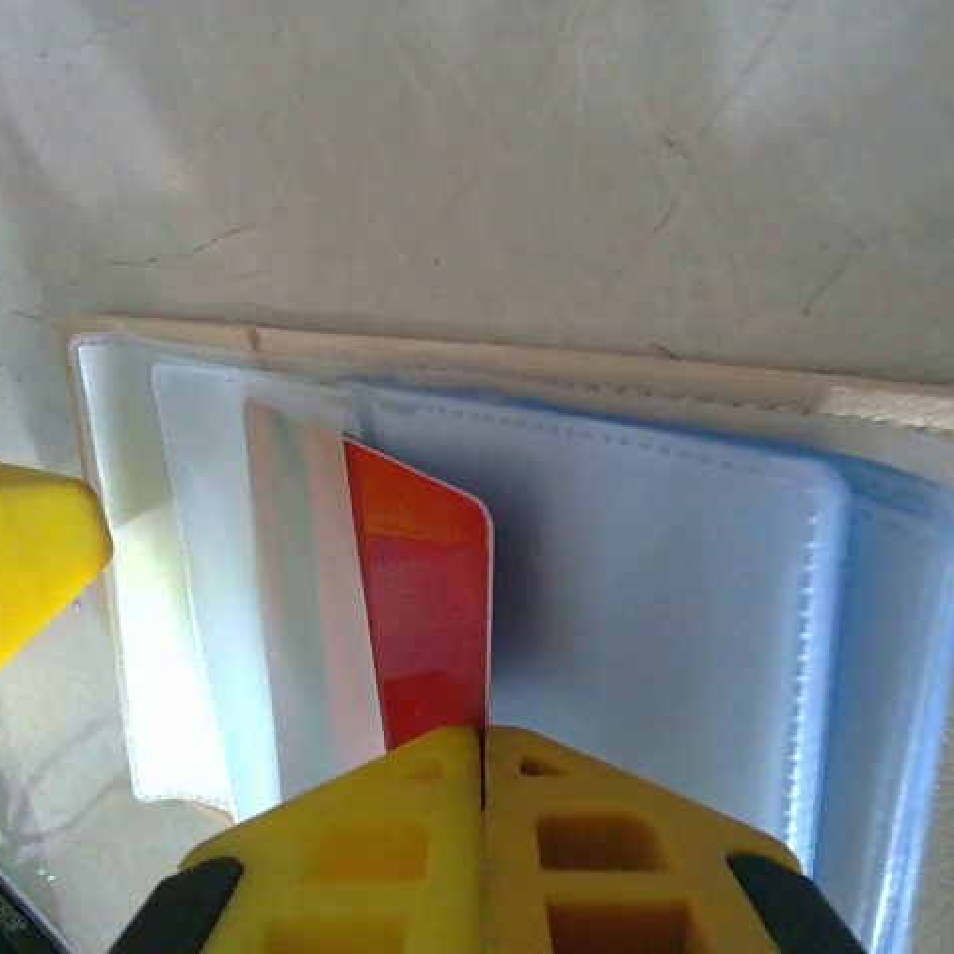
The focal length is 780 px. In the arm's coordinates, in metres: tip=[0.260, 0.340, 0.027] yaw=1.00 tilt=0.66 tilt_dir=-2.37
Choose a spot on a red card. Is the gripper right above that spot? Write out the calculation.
Red card: at (424, 597)
Going straight down, the gripper lands at: (531, 729)
Offset right in the image ~ -0.011 m
Offset up in the image ~ 0.019 m
Image right, in the arm's axes = (cos(yaw), sin(yaw)) = (cos(1.00), sin(1.00)) = (0.540, 0.841)
Image up, in the arm's axes = (-sin(yaw), cos(yaw)) = (-0.841, 0.540)
Move = offset right * image right + offset up * image up = -0.011 * (0.540, 0.841) + 0.019 * (-0.841, 0.540) = (-0.022, 0.001) m
New position = tip + move = (0.260, 0.340) + (-0.022, 0.001) = (0.238, 0.341) m
Length of the move = sqrt((-0.022)**2 + 0.001**2) = 0.022 m
Lined up (within 0.02 m)? 0.022 >= 0.02, so no
